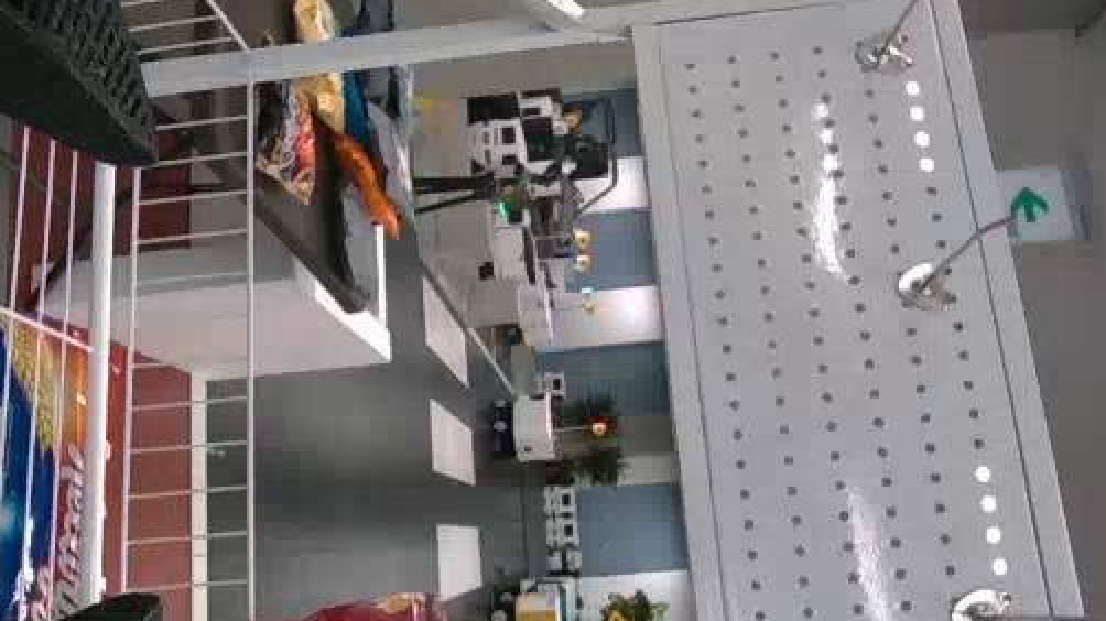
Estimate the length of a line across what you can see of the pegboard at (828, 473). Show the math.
Real size: about 16.5 cm
Edges: (707, 492), (1021, 445)
Size in pixels = sqrt((1021 - 707)^2 + (492 - 445)^2) = 317 px
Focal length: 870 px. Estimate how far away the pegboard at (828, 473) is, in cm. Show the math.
Distance from the camera = focal length * real size / size in pixels = 870 * 16.5 / 317 = 45.3 cm
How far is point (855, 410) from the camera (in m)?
0.465
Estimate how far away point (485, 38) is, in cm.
54.3
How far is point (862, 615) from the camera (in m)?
0.443
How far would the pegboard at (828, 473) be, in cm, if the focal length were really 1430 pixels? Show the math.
Distance from the camera = focal length * real size / size in pixels = 1430 * 16.5 / 317 = 74.4 cm
